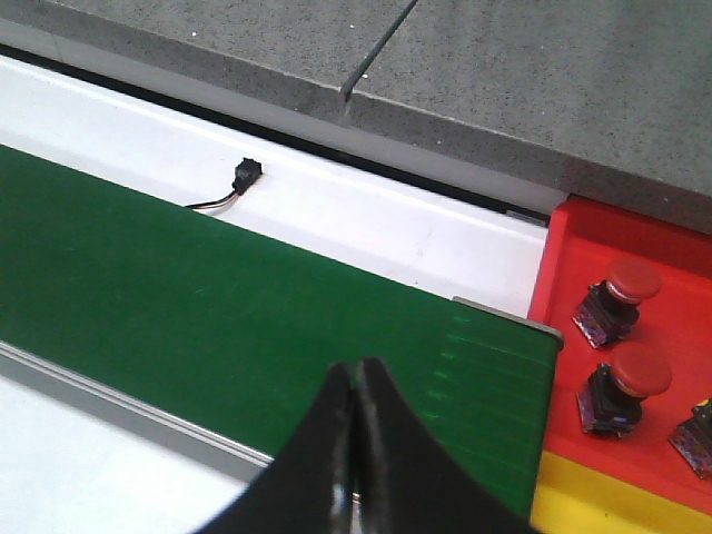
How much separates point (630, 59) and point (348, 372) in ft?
1.91

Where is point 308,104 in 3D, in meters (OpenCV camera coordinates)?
(-0.042, -0.145, 0.529)

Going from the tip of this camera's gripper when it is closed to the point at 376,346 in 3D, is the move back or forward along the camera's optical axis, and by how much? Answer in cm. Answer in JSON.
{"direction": "forward", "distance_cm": 24.4}

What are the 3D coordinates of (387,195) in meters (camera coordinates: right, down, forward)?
(0.036, -0.059, 0.551)

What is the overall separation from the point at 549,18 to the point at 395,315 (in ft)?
1.40

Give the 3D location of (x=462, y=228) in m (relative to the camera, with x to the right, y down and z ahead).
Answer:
(0.106, -0.025, 0.528)

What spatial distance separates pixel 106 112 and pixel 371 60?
29.9 centimetres

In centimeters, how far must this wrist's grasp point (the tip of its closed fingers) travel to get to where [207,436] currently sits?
23.6

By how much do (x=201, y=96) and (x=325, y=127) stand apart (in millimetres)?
147

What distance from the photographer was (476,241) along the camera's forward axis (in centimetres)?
51.7

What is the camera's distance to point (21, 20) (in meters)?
0.61

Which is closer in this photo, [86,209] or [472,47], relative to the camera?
[86,209]

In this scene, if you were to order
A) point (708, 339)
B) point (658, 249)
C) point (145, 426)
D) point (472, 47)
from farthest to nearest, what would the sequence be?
point (472, 47) > point (658, 249) > point (708, 339) > point (145, 426)

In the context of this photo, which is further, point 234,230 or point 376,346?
point 234,230

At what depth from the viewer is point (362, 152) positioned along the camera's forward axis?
0.57m

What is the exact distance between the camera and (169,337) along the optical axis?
357mm

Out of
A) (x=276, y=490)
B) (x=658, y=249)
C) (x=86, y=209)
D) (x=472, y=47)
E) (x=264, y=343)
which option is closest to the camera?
(x=276, y=490)

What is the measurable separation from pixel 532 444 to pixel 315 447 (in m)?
0.28

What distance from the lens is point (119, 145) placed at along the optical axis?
576 millimetres

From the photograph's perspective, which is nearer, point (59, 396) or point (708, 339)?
point (59, 396)

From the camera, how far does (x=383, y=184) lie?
0.56m

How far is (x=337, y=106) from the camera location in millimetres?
517

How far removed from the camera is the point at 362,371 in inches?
4.19

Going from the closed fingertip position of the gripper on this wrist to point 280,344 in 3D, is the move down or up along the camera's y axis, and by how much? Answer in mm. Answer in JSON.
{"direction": "down", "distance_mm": 27}

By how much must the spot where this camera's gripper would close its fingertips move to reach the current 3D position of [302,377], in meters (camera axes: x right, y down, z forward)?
(-0.034, 0.045, 0.227)

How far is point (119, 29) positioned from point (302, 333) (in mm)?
393

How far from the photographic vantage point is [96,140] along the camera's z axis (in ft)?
1.89
